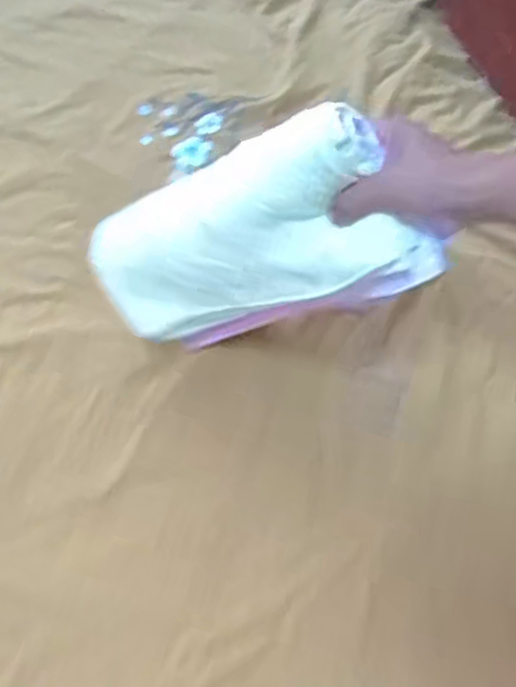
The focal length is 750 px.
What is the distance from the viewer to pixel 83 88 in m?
0.99

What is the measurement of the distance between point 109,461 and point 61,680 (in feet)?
0.66

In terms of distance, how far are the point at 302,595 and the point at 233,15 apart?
0.72 meters

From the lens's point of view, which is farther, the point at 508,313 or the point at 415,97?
the point at 415,97

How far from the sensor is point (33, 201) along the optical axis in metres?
0.93

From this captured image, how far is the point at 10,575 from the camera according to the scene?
31.48 inches

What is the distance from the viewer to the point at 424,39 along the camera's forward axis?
37.23 inches

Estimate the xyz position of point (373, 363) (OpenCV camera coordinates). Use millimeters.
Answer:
(125, 20, 819)

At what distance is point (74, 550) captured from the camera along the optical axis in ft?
2.62

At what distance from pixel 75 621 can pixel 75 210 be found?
448 mm

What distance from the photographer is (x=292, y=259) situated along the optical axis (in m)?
0.62

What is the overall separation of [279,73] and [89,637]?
0.75 metres

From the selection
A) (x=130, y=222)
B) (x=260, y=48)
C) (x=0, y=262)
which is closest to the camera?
(x=130, y=222)

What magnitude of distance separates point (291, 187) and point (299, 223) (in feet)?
0.12

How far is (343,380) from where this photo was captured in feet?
2.68

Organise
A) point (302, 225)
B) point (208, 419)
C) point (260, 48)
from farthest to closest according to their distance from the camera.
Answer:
point (260, 48) → point (208, 419) → point (302, 225)

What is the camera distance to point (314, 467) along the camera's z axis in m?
0.81

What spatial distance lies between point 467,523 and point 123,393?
38.1 cm

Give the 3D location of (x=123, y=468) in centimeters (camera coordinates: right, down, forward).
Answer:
(-13.8, 12.5, 80.8)

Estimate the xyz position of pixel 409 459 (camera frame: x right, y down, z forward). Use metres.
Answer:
(0.159, 0.118, 0.808)

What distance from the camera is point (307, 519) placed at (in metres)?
0.80

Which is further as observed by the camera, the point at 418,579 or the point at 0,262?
the point at 0,262

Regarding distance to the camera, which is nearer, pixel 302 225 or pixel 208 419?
pixel 302 225
